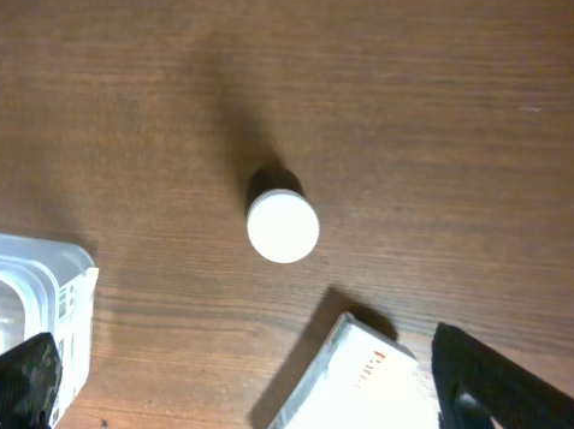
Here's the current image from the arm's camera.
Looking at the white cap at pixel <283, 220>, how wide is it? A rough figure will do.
31 mm.

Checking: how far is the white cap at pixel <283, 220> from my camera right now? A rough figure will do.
169 mm.

